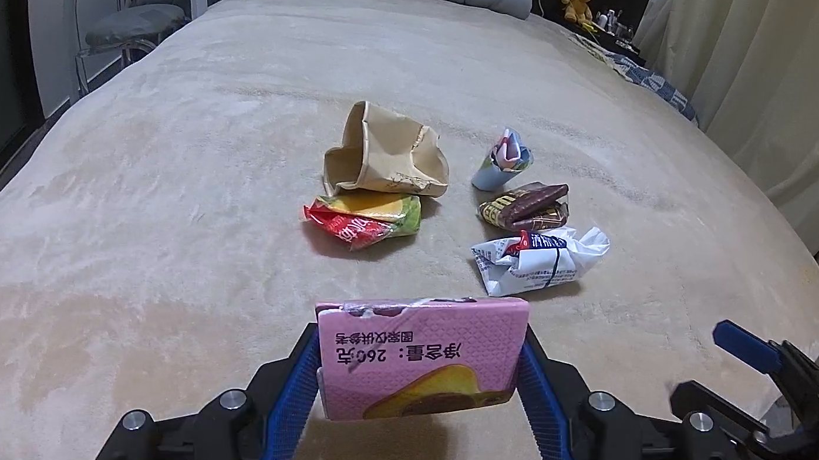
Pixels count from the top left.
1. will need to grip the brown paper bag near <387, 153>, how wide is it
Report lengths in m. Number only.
0.074
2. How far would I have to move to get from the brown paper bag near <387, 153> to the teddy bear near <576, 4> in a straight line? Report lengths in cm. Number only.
204.1
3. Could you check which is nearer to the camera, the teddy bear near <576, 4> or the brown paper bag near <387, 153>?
brown paper bag
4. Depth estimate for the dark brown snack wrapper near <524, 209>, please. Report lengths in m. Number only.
0.234
